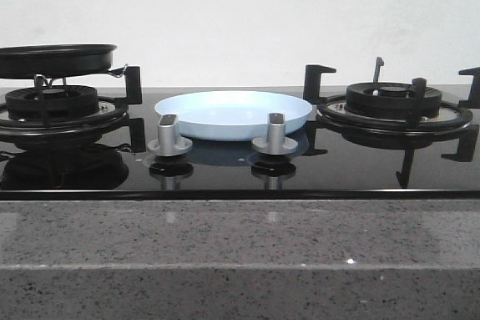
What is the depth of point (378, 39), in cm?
75.4
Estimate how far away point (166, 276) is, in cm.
23.6
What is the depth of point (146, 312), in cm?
24.6
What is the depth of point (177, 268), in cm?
23.4
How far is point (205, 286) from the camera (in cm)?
23.8
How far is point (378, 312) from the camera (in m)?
0.244
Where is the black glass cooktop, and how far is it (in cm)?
(216, 170), 86.1 cm
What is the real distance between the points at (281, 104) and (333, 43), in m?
0.305
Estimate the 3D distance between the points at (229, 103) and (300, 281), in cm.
37.7
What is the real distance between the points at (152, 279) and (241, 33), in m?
0.625
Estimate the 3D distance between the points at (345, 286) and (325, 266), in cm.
1.7
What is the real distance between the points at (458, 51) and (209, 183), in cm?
53.0
